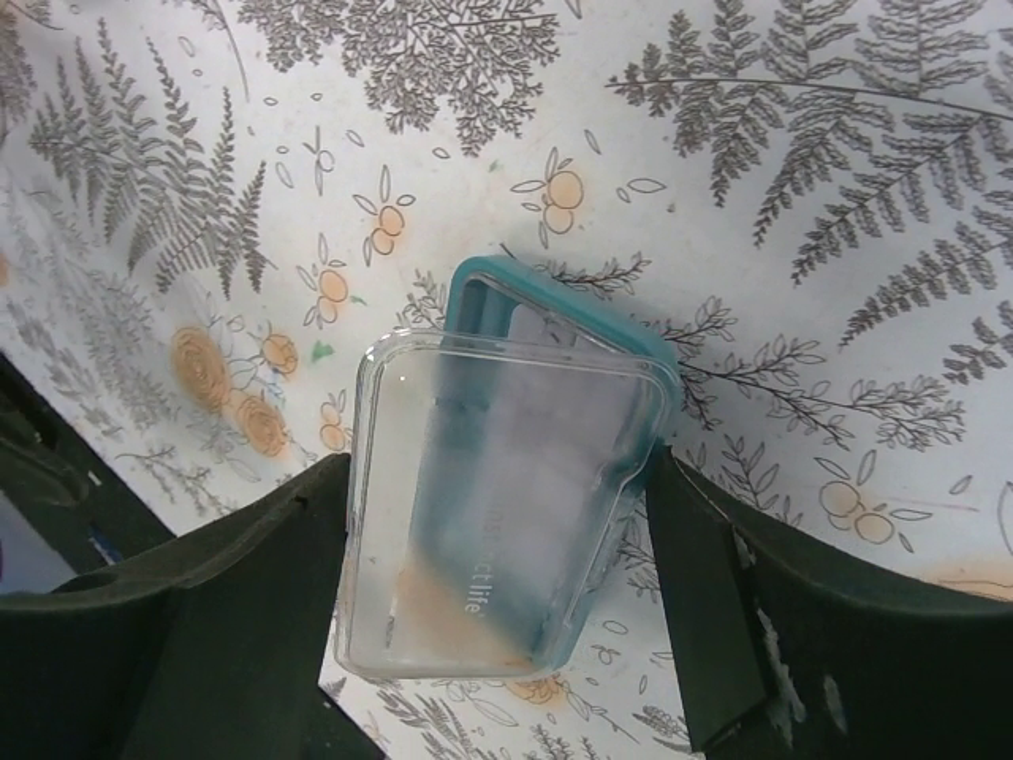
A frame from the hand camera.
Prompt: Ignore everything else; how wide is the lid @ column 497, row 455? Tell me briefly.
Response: 62 mm, roughly.

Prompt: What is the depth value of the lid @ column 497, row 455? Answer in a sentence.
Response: The depth is 132 mm.

